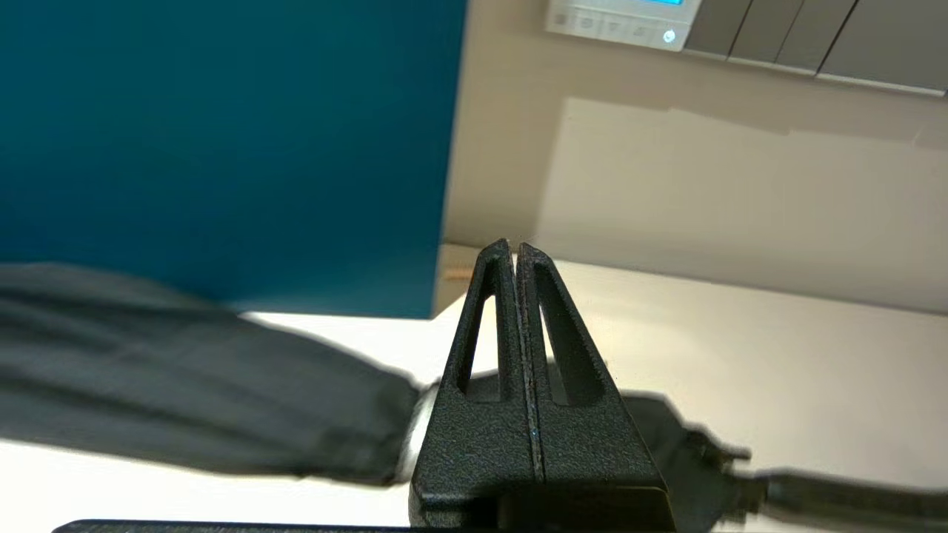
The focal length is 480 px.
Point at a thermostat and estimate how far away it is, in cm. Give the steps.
Pixel: (643, 23)
Edge pixels: (546, 25), (691, 25)
Span in the image = 691 − 546 = 145 px
True span ≈ 8.7 cm
Distance from the camera = focal length × true span / span in the image = 480 × 8.7 / 145 = 28.8 cm
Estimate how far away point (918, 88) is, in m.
0.303
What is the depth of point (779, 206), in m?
0.385
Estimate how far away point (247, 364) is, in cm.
23.5
